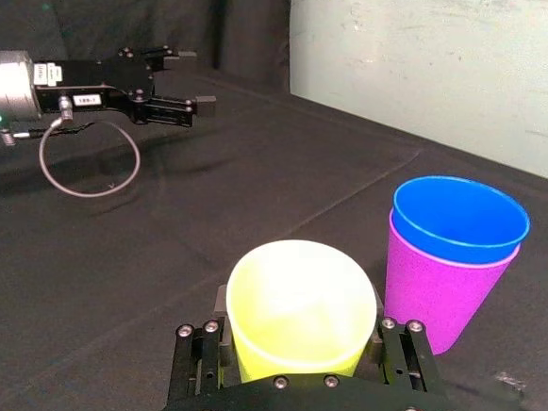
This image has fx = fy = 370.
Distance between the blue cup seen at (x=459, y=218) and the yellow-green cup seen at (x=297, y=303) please around 10.9 cm
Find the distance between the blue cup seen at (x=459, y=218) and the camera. around 21.6 cm
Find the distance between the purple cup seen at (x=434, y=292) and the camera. around 18.4 cm
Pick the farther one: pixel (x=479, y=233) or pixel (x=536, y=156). pixel (x=536, y=156)
